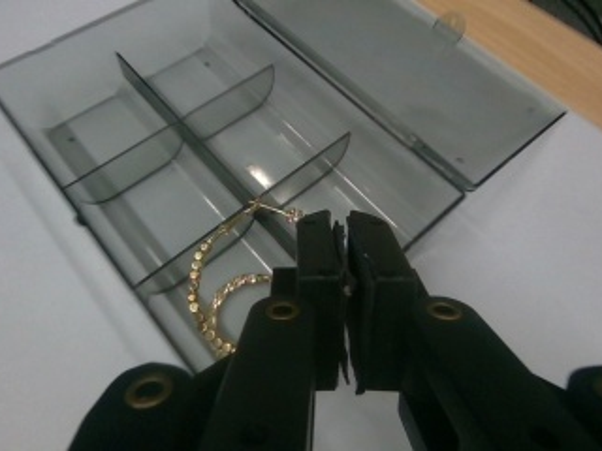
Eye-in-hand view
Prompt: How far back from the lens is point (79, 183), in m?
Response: About 0.190 meters.

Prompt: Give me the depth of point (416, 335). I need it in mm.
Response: Point (416, 335) sits about 68 millimeters away.

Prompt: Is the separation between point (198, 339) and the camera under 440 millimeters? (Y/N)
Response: Y

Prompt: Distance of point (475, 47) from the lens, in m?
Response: I'd say 0.271 meters.

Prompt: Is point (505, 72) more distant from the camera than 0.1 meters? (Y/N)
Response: Y

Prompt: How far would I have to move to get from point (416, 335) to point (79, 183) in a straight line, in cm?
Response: Around 17.7 centimeters, point to point.

